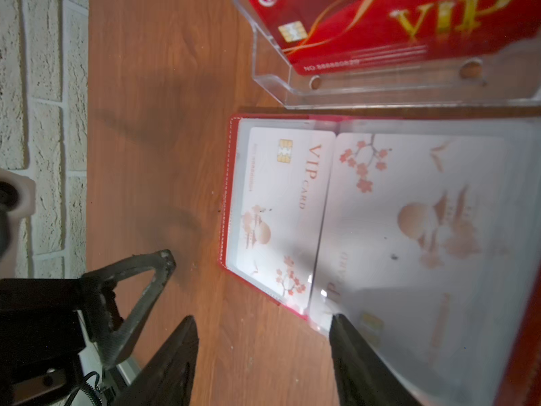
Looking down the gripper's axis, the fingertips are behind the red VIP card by five centimetres.
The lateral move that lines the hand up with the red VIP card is three centimetres to the right.
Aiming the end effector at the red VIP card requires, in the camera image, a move up.
